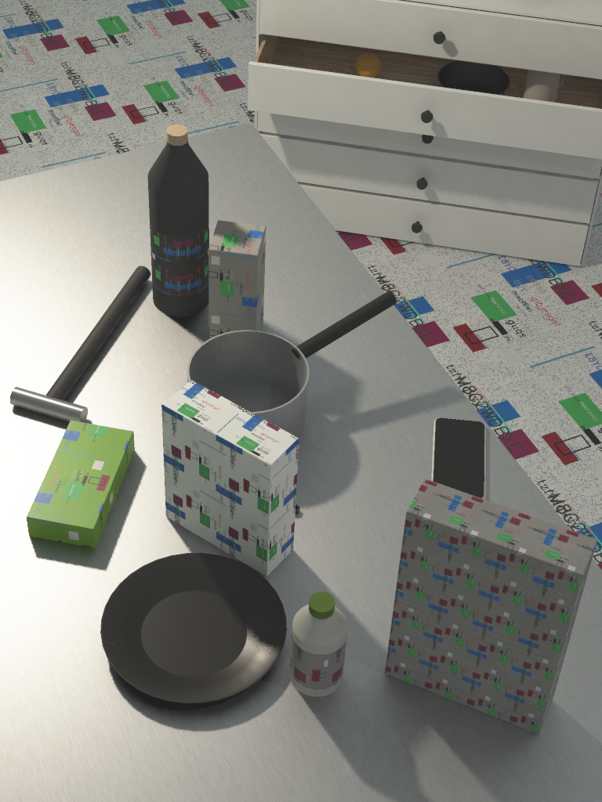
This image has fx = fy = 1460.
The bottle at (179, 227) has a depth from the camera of 212 cm.
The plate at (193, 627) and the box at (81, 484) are 26 cm apart.
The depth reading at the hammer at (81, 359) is 213 cm.
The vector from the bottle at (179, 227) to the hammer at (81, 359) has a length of 24 cm.
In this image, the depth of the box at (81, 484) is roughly 193 cm.
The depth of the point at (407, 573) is 164 cm.
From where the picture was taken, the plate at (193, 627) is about 182 cm away.
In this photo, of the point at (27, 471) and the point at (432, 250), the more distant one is the point at (432, 250).
